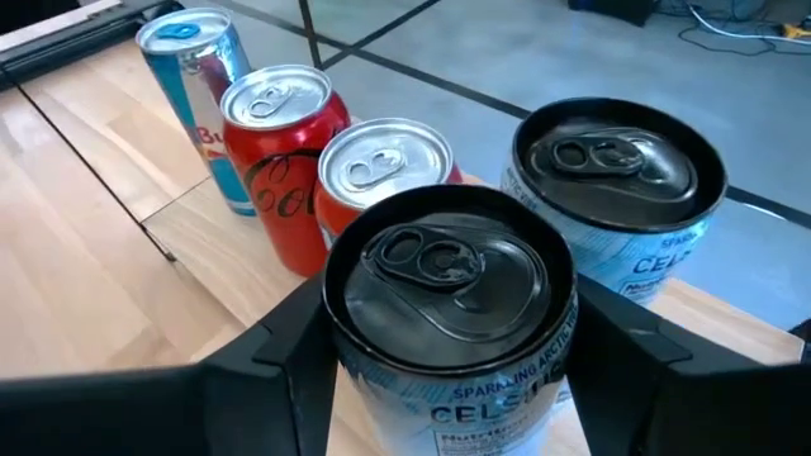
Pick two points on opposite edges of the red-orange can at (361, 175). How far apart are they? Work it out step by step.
Real size ≈ 5.9 cm
Opposite edges: (316, 197), (442, 137)
Apparent size = √((442 - 316)² + (197 - 137)²) = 140 px
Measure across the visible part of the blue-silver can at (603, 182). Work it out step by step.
Real size ≈ 5.9 cm
Opposite edges: (516, 135), (702, 236)
Apparent size = √((702 - 516)² + (236 - 135)²) = 212 px
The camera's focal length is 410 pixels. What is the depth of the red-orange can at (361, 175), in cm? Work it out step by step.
Depth = focal length · real size / apparent size = 410 · 5.9 / 140 = 17.3 cm
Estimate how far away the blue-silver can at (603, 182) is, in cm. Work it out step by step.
Depth = focal length · real size / apparent size = 410 · 5.9 / 212 = 11.4 cm
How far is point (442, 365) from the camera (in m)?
0.08
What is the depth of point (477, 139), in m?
1.67
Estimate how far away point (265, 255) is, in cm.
29.0
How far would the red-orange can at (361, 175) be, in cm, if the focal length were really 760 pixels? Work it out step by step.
Depth = focal length · real size / apparent size = 760 · 5.9 / 140 = 32.0 cm
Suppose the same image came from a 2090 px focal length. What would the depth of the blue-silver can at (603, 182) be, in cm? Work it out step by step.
Depth = focal length · real size / apparent size = 2090 · 5.9 / 212 = 58.2 cm
